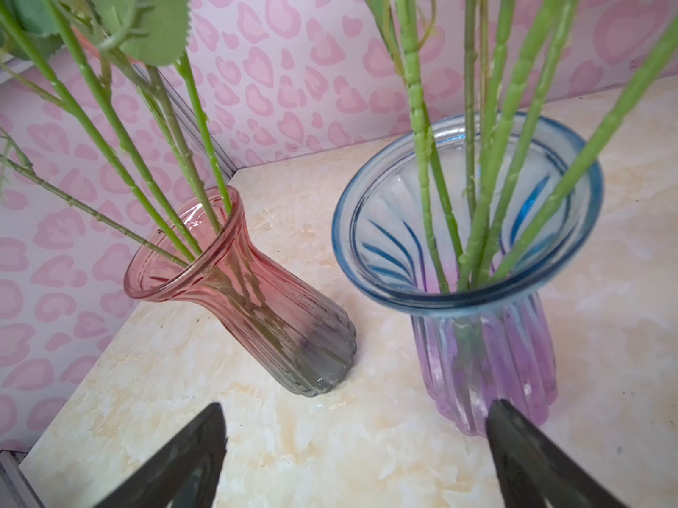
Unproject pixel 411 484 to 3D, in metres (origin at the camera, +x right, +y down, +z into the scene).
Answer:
(0.063, 0.185, 0.240)

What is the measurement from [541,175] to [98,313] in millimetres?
843

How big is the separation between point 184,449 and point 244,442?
12.33 inches

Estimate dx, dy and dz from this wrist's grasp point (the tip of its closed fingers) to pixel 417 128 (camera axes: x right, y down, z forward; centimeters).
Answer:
(3.0, -10.2, 2.8)

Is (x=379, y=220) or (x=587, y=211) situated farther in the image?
(x=379, y=220)

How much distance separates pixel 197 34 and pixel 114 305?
589 mm

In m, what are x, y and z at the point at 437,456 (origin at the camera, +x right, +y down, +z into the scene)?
(0.087, 0.165, 0.242)

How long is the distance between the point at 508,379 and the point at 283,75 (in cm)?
65.4

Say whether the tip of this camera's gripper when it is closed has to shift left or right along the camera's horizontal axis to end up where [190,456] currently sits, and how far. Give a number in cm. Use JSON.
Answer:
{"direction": "left", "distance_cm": 4.3}

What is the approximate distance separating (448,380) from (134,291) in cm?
21.0

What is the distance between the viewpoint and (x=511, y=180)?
0.120 metres

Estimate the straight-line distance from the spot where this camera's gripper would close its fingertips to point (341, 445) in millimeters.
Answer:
230

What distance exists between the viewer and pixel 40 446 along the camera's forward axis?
0.513 m

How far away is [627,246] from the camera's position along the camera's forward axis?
0.264m

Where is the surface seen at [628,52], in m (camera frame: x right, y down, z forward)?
(0.411, -0.268, 0.380)

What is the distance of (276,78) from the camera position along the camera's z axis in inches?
24.51

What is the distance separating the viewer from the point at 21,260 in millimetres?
573

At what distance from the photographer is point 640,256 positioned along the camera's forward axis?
25.4cm

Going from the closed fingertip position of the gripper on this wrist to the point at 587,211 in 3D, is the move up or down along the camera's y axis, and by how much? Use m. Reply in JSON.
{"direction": "up", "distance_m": 0.063}

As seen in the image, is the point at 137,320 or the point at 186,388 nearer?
the point at 186,388

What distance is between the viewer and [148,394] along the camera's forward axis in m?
0.462

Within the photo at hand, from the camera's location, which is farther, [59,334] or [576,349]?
[59,334]

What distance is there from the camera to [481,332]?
0.135 m

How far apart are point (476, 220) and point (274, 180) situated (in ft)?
2.106

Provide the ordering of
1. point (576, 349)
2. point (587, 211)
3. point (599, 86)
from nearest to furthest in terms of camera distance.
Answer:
point (587, 211) < point (576, 349) < point (599, 86)

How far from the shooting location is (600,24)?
14.60 inches

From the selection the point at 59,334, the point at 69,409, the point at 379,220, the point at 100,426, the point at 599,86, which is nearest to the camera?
the point at 379,220
